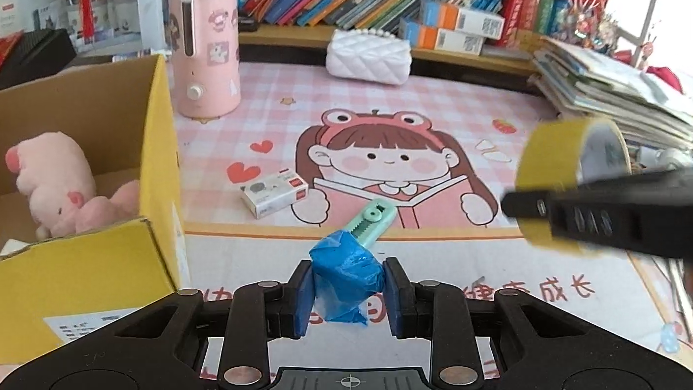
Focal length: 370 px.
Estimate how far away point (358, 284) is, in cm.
12.1
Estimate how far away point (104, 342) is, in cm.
6.1
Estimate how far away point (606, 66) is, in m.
0.441
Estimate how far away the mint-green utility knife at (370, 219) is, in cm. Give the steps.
Real size ≈ 2.6 cm
Endpoints: (361, 210), (384, 232)
Size in pixels = √((384 - 361)² + (232 - 210)²) = 32 px
Depth = focal length × real size / size in pixels = 370 × 2.6 / 32 = 30.1 cm
